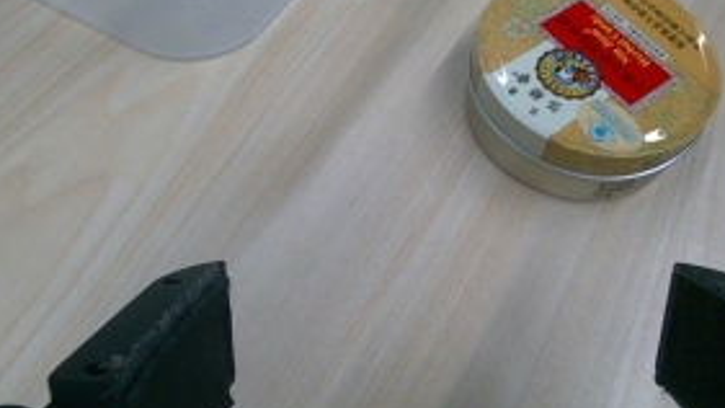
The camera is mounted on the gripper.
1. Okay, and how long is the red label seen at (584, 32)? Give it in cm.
roughly 3.5cm
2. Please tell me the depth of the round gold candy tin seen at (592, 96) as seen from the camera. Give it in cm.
roughly 15.2cm
